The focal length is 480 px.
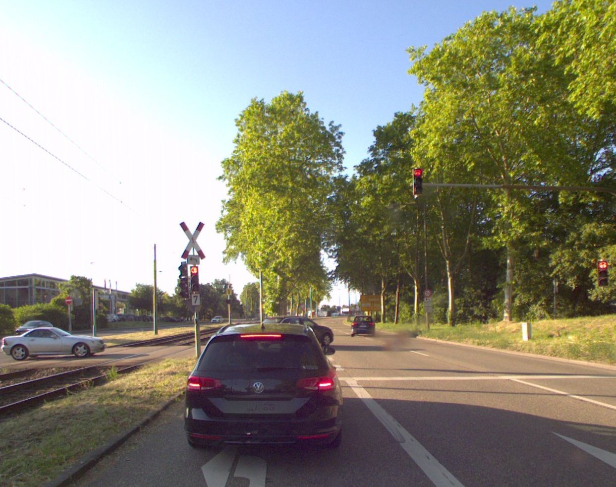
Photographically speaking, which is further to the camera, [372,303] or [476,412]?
[372,303]

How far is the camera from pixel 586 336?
19451 mm

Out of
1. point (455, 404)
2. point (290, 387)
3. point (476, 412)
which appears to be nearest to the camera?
point (290, 387)

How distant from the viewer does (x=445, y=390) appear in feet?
31.3

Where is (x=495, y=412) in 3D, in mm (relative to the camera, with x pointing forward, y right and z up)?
(7365, 2899, -2611)

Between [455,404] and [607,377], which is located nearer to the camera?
[455,404]

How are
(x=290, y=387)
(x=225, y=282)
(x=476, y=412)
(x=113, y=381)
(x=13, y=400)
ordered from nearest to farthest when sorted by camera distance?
(x=290, y=387) → (x=476, y=412) → (x=13, y=400) → (x=113, y=381) → (x=225, y=282)

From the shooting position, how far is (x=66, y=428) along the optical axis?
5.84 metres

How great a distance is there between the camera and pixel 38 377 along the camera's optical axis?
13.3 meters

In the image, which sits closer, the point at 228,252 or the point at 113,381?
the point at 113,381

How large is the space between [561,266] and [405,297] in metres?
48.1

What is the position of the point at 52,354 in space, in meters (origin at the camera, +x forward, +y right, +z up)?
(18.44, -10.39, -4.42)

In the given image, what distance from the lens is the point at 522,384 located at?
1046cm

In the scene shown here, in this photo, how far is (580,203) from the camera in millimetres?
36515

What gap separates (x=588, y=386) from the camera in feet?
32.9

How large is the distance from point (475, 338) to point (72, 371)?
19.2 metres

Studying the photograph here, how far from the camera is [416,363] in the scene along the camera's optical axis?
1507 centimetres

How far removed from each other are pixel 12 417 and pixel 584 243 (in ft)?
106

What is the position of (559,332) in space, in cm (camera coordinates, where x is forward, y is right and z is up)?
(2134, 1089, -389)

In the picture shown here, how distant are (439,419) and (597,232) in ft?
86.5

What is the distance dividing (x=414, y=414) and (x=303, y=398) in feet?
10.4

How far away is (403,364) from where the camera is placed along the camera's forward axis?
1457 cm

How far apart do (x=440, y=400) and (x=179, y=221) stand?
33.4 feet
